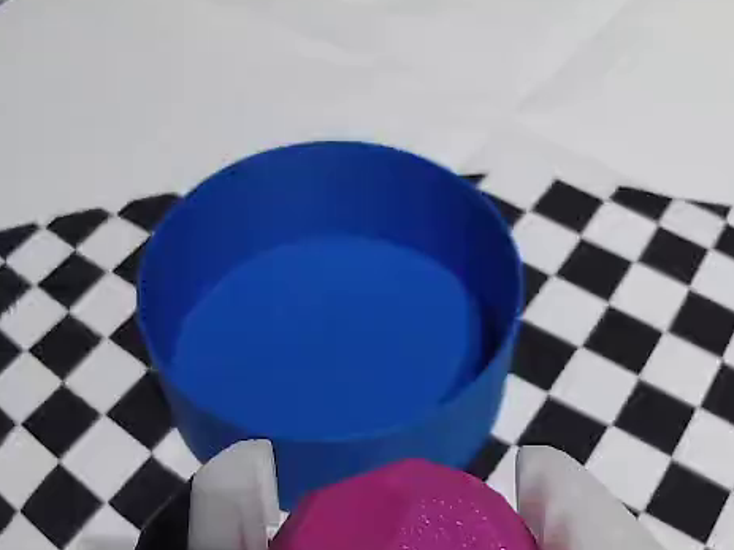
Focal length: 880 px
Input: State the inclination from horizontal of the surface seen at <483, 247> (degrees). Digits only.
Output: 87
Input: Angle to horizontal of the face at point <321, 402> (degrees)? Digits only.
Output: 2
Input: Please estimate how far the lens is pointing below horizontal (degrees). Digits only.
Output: 49
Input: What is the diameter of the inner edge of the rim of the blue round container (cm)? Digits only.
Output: 9.9
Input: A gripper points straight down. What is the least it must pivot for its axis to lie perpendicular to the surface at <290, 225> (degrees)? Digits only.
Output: 87
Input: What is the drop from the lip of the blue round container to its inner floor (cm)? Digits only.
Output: 3.9
